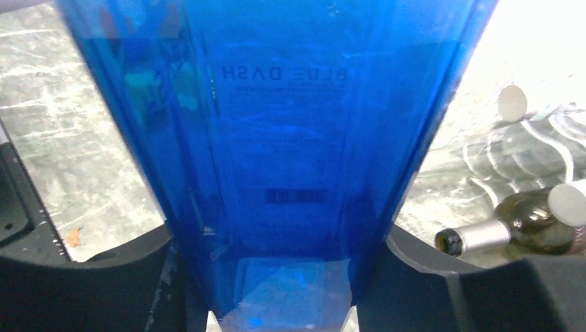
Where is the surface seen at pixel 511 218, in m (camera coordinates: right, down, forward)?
(0.224, 0.057, 0.313)

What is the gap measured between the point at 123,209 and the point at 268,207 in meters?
0.306

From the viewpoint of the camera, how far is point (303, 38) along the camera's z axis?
0.157ft

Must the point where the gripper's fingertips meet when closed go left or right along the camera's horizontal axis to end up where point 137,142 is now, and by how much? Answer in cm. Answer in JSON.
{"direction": "left", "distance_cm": 2.6}

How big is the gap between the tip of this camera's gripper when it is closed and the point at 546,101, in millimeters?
253

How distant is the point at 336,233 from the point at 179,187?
40 mm

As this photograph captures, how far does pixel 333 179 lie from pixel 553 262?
1.55 inches

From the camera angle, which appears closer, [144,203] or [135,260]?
[135,260]

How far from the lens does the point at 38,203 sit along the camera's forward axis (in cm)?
30.7

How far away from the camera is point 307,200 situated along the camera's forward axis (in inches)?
2.72

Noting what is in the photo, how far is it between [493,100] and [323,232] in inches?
20.82

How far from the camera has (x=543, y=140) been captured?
0.299m

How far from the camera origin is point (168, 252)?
0.261ft

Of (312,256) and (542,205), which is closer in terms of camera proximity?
(312,256)

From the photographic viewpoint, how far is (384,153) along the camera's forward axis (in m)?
0.062

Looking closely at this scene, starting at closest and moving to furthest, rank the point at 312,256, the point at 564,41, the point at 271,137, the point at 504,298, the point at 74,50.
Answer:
1. the point at 504,298
2. the point at 271,137
3. the point at 312,256
4. the point at 74,50
5. the point at 564,41

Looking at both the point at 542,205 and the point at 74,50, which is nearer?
the point at 542,205

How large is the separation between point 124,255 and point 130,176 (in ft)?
0.989

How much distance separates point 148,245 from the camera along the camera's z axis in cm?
8.1

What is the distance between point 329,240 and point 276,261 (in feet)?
0.056

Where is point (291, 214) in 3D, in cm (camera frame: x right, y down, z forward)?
(-0.2, 1.2, 7.2)

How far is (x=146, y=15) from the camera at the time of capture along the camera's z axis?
0.047 metres

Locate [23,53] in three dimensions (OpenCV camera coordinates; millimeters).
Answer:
(-372, -150, 401)

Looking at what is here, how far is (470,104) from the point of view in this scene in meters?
0.472

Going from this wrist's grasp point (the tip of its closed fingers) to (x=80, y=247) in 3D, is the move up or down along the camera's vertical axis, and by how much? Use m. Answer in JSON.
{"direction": "down", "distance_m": 0.063}

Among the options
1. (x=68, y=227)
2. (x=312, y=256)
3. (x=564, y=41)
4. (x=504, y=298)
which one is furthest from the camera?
(x=564, y=41)

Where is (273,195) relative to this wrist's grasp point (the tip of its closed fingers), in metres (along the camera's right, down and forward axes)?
(0.000, -0.012, -0.081)
